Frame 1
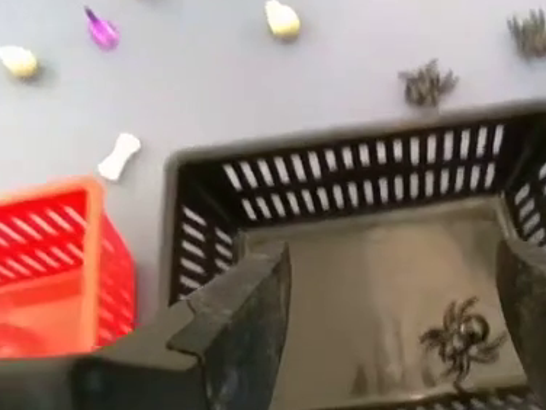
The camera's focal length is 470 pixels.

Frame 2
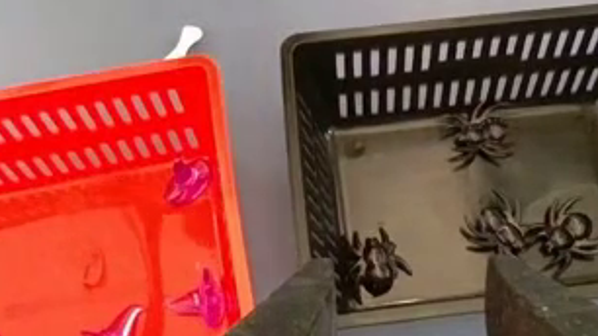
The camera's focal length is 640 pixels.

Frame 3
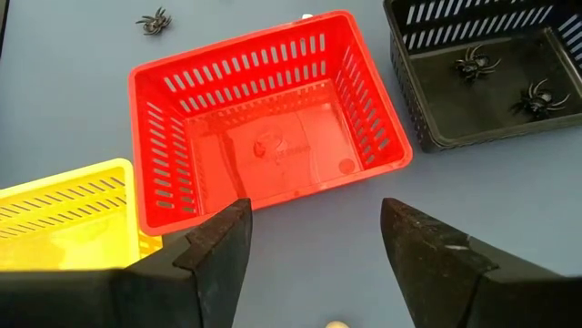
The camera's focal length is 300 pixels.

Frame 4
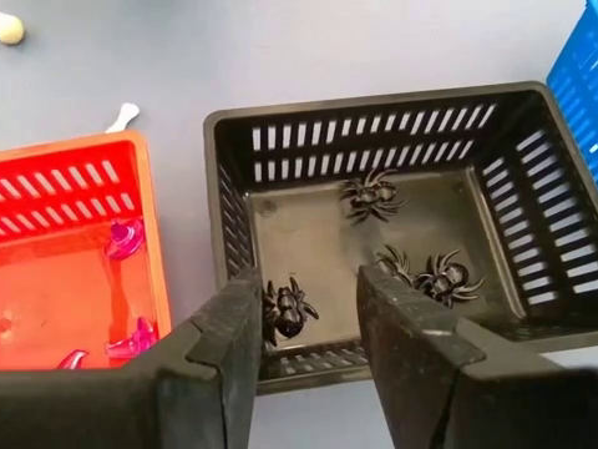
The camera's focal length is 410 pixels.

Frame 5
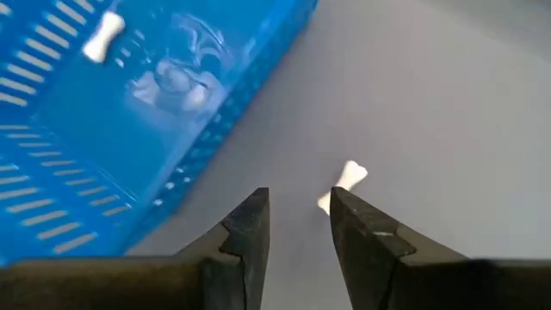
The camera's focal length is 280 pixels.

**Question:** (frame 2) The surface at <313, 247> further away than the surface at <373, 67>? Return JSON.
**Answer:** {"answer": false}

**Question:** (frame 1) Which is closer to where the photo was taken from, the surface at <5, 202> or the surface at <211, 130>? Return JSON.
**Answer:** {"answer": "surface at <5, 202>"}

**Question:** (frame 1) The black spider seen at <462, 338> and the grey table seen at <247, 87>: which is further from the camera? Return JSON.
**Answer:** {"answer": "grey table"}

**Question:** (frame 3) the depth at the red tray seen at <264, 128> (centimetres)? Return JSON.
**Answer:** {"answer_cm": 23.0}

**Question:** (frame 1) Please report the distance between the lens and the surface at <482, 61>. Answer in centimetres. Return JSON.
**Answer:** {"answer_cm": 24.1}

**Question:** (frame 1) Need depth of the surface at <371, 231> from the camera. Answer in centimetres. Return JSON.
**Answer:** {"answer_cm": 21.3}

